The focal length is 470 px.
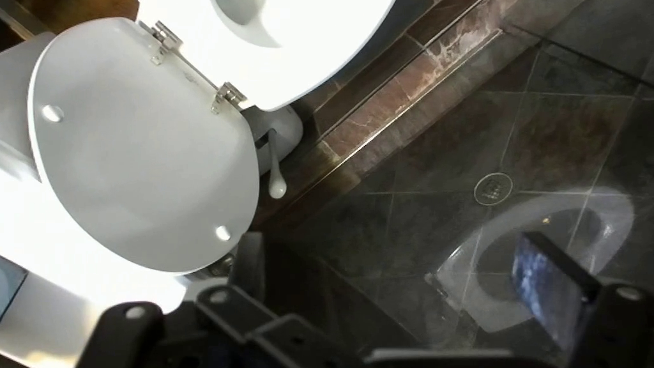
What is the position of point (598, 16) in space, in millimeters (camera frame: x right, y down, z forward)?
(552, -342, 990)

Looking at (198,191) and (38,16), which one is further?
(38,16)

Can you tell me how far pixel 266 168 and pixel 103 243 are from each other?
0.649 meters

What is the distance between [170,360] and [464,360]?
6.7 cm

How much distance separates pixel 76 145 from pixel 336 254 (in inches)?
32.40

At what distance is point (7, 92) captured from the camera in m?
0.479

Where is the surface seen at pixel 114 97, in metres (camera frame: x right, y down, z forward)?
(-0.262, -0.106, 0.564)

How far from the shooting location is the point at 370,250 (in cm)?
116.1

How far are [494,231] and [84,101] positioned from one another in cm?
83.9

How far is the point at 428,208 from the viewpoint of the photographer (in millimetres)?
1124

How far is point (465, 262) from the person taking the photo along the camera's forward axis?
105.0 cm

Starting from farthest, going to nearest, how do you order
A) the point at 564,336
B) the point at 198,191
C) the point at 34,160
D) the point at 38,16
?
the point at 38,16, the point at 198,191, the point at 34,160, the point at 564,336

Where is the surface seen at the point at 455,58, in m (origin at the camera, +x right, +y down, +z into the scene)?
(0.274, -0.270, 1.027)

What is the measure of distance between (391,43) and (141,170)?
786 millimetres

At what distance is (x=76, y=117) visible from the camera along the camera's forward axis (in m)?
0.490

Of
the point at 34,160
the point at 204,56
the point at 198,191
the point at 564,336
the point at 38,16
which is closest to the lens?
the point at 564,336

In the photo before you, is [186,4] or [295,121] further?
[295,121]

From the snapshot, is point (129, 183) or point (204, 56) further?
point (204, 56)

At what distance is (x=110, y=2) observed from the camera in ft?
3.465

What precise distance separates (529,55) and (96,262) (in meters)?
0.954

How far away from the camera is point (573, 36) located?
3.320 ft

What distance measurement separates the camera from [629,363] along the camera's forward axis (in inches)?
3.44

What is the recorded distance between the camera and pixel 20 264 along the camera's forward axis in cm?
44.8
